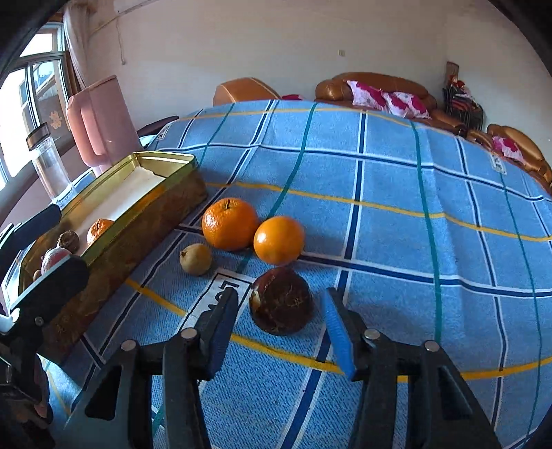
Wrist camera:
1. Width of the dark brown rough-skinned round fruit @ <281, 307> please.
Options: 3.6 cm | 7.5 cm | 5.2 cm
3.6 cm
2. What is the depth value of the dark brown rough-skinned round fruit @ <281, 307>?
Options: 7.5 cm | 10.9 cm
10.9 cm
